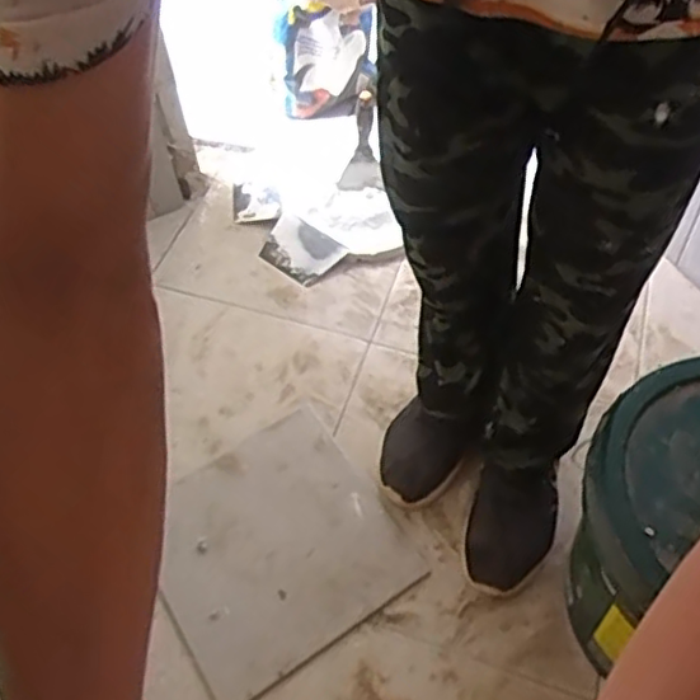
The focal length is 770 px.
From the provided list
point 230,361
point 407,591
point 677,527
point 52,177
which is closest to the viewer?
point 52,177

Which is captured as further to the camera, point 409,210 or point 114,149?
point 409,210

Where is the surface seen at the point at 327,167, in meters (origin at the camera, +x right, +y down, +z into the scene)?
(-0.059, -0.467, 1.918)

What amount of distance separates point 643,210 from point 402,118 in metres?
0.238

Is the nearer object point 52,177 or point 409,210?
point 52,177

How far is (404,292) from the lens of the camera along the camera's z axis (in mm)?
1366

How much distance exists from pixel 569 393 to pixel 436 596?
33.1cm

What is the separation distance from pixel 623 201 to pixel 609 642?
493 millimetres

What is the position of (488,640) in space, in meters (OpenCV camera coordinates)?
(0.176, 0.367, 1.030)

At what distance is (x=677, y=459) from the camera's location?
2.589 feet

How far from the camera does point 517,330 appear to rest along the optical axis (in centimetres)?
104.4

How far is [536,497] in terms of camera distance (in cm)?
106.5

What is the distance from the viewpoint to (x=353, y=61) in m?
1.700

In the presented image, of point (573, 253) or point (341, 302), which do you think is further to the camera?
point (341, 302)

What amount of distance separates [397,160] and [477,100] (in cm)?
12.6

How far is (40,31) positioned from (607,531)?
2.205 feet

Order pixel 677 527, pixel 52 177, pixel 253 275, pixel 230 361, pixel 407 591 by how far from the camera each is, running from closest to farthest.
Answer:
pixel 52 177 < pixel 677 527 < pixel 407 591 < pixel 230 361 < pixel 253 275

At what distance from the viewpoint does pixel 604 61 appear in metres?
0.590

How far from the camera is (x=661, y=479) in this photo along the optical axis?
77.8cm

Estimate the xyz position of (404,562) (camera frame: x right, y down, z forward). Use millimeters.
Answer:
(73, 284, 1086)

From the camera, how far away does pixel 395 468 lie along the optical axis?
1.104 metres

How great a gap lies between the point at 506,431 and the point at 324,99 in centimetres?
105.6

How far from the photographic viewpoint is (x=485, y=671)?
3.309 ft
